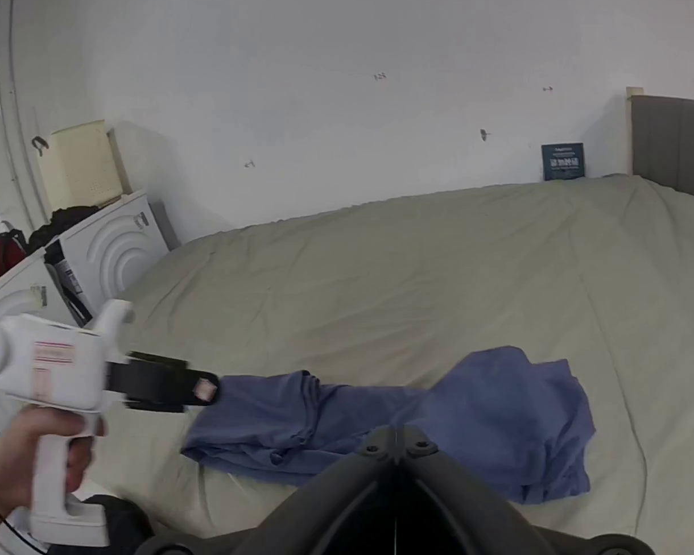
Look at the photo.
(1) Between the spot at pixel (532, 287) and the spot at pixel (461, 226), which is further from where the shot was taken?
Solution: the spot at pixel (461, 226)
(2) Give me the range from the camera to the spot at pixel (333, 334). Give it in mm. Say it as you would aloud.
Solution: five hundred fifteen millimetres
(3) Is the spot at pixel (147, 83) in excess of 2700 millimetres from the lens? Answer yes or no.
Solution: no
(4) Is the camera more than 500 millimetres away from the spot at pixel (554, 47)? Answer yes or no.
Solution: yes
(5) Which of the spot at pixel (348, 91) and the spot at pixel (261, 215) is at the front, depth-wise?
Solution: the spot at pixel (348, 91)
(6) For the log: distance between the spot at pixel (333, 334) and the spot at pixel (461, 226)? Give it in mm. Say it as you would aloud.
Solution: four hundred fifty-four millimetres
